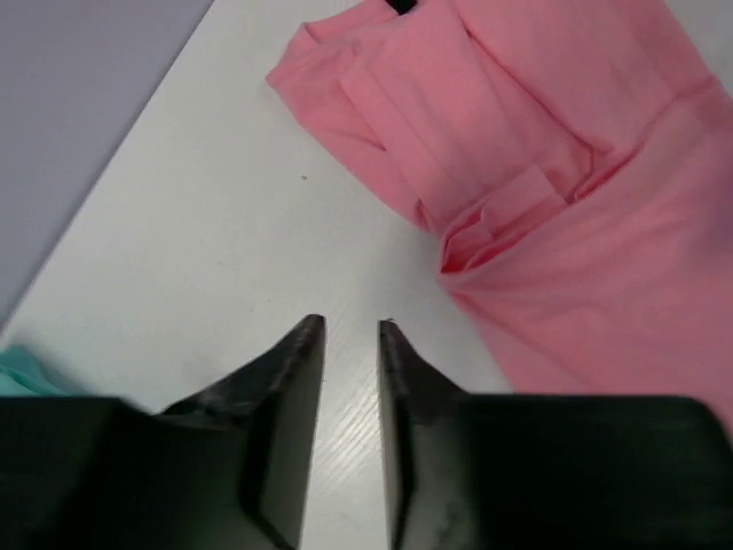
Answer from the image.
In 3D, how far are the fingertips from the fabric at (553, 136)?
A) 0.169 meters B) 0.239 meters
B)
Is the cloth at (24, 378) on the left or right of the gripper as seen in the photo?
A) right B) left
B)
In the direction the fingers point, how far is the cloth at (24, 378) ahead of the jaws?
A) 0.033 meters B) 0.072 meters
B)
